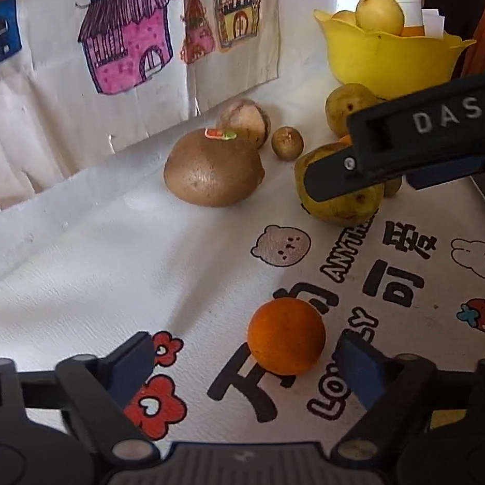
<question>Looking at the picture, what's the actual width of the small smooth orange @ 286,331, in centimeters?</question>
<answer>3.3 cm</answer>
<question>What's farther from the viewpoint: the small smooth orange @ 286,331 or the yellow bowl?</question>
<answer>The yellow bowl</answer>
